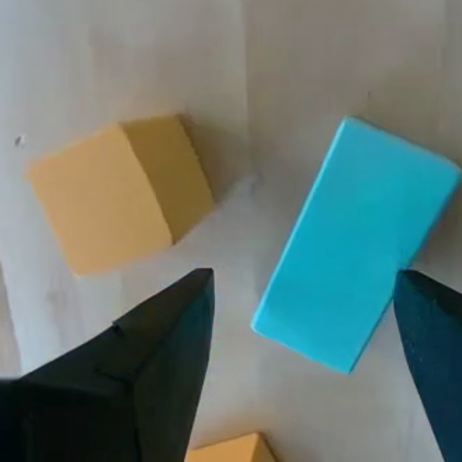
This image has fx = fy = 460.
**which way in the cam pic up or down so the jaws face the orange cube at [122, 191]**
up

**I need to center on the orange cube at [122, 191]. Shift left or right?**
left

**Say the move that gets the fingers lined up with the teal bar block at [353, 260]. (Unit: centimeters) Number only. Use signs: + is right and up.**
[0.9, 0.9]

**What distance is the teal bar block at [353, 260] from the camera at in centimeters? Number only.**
10.6

